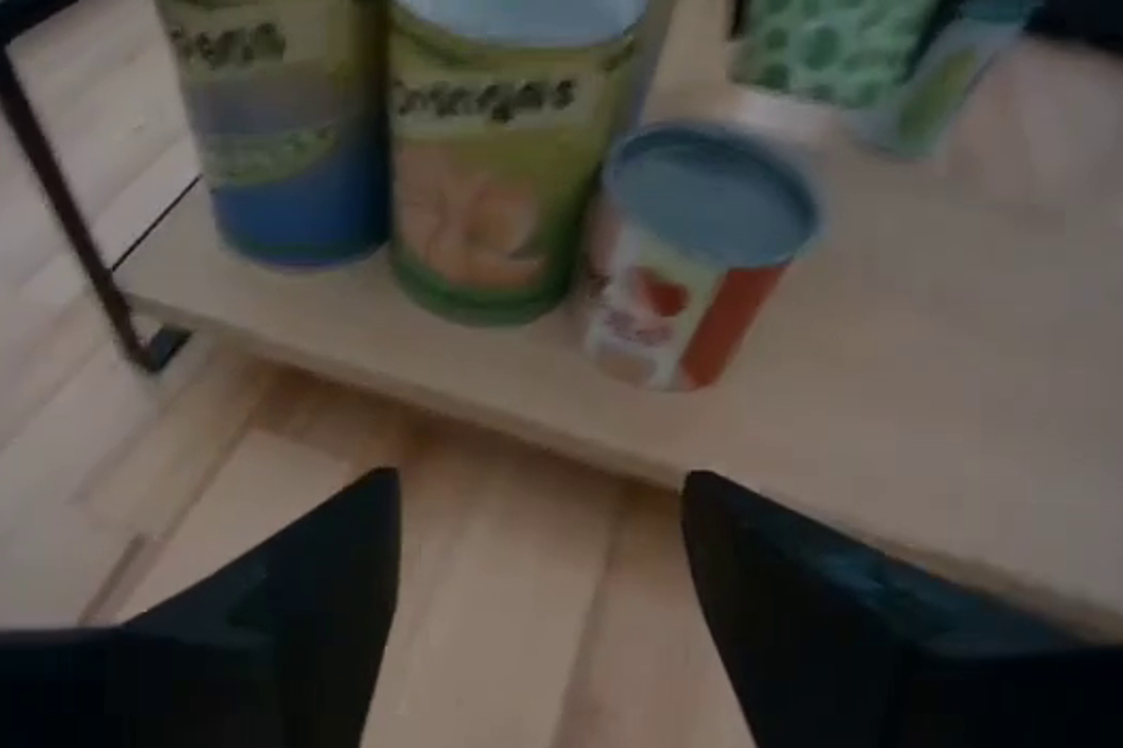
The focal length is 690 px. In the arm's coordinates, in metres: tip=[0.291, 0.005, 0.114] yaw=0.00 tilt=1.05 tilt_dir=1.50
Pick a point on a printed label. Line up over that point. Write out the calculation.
Printed label: at (447, 105)
Going straight down, the gripper lands at: (475, 717)
Gap right in the image ~ -0.022 m
Gap up in the image ~ 0.111 m
Image right, in the arm's axes = (cos(yaw), sin(yaw)) = (cos(0.00), sin(0.00)) = (1.000, 0.000)
Image up, in the arm's axes = (-sin(yaw), cos(yaw)) = (0.000, 1.000)
Move = gap right * image right + gap up * image up = -0.022 * (1.000, 0.000) + 0.111 * (0.000, 1.000) = (-0.022, 0.111) m
Target = tip + move = (0.291, 0.005) + (-0.022, 0.111) = (0.269, 0.116) m
Length of the move = sqrt((-0.022)**2 + 0.111**2) = 0.113 m
Lined up before the move (within 0.02 m)? 0.113 >= 0.02, so no
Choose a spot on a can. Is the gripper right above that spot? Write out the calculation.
Can: at (707, 219)
Going straight down, the gripper lands at: (475, 717)
Gap right in the image ~ 0.058 m
Gap up in the image ~ 0.118 m
Image right, in the arm's axes = (cos(yaw), sin(yaw)) = (cos(0.00), sin(0.00)) = (1.000, 0.000)
Image up, in the arm's axes = (-sin(yaw), cos(yaw)) = (0.000, 1.000)
Move = gap right * image right + gap up * image up = 0.058 * (1.000, 0.000) + 0.118 * (0.000, 1.000) = (0.058, 0.118) m
Target = tip + move = (0.291, 0.005) + (0.058, 0.118) = (0.349, 0.123) m
Length of the move = sqrt(0.058**2 + 0.118**2) = 0.131 m
Lined up (within 0.02 m)? 0.131 >= 0.02, so no
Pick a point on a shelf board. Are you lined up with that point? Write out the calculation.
Shelf board: at (934, 402)
Going straight down, the gripper lands at: (475, 717)
Gap right in the image ~ 0.162 m
Gap up in the image ~ 0.101 m
Image right, in the arm's axes = (cos(yaw), sin(yaw)) = (cos(0.00), sin(0.00)) = (1.000, 0.000)
Image up, in the arm's axes = (-sin(yaw), cos(yaw)) = (0.000, 1.000)
Move = gap right * image right + gap up * image up = 0.162 * (1.000, 0.000) + 0.101 * (0.000, 1.000) = (0.162, 0.101) m
Target = tip + move = (0.291, 0.005) + (0.162, 0.101) = (0.453, 0.106) m
Length of the move = sqrt(0.162**2 + 0.101**2) = 0.191 m
Lined up (within 0.02 m)? 0.191 >= 0.02, so no
